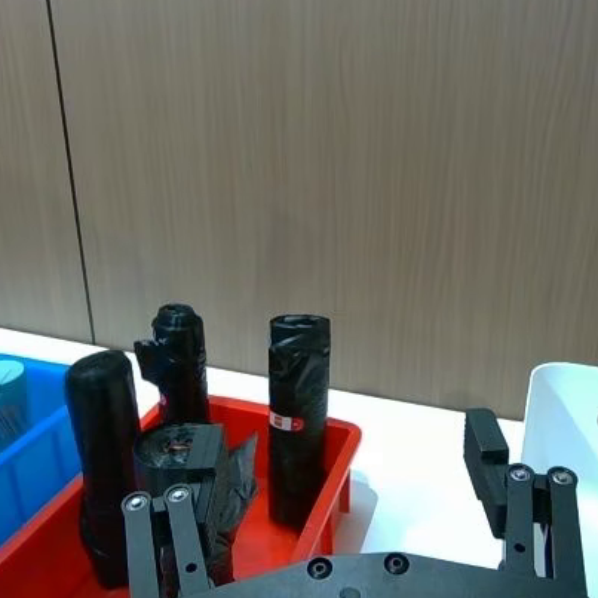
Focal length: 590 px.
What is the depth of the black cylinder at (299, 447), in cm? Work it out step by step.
Real size ~ 16.3 cm
Edge pixels: (299, 315), (299, 527)
Size in pixels = 527 - 315 = 212 px
Depth = focal length * real size / size in pixels = 590 * 16.3 / 212 = 45.4 cm
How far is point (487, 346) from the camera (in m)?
0.59
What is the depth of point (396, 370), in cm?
62.7
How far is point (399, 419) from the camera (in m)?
0.60
